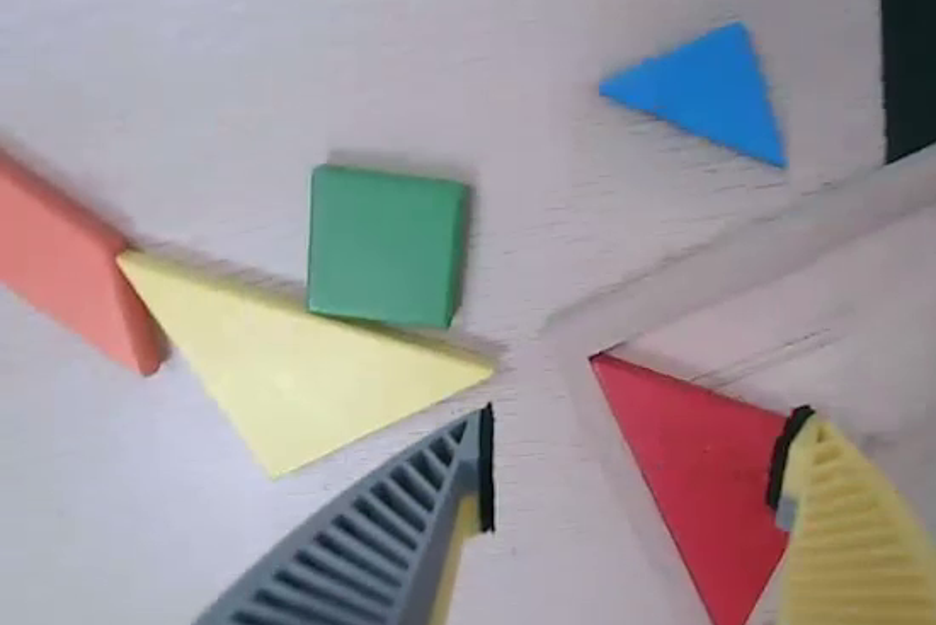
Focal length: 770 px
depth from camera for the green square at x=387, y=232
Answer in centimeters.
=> 17.7 cm
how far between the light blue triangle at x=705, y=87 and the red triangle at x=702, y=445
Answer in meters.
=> 0.089 m
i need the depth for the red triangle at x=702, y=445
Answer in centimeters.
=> 19.9 cm
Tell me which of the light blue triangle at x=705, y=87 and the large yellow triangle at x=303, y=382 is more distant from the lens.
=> The large yellow triangle
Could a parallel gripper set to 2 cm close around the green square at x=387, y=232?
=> No
